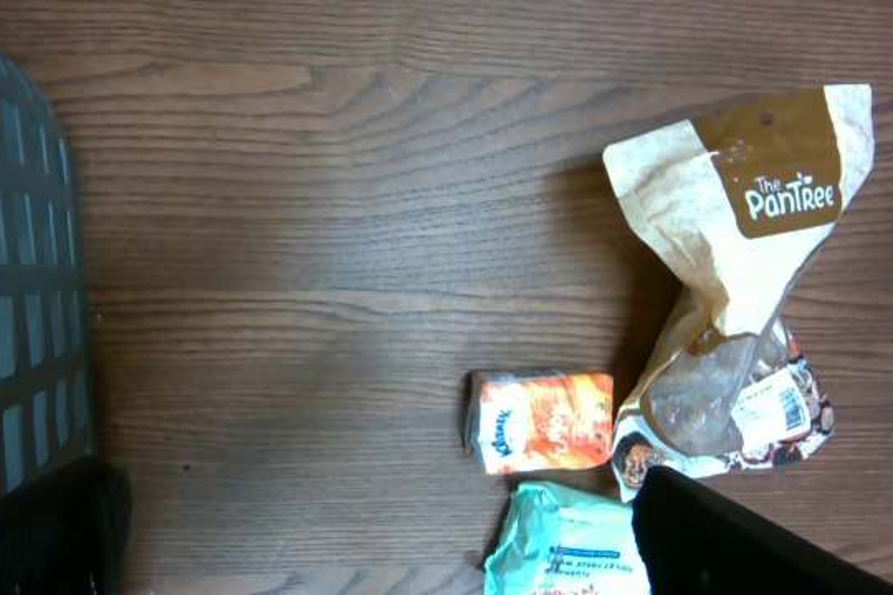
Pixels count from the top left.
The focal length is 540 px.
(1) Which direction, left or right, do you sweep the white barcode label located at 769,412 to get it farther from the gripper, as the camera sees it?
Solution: right
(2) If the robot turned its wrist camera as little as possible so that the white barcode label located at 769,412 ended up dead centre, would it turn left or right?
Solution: right
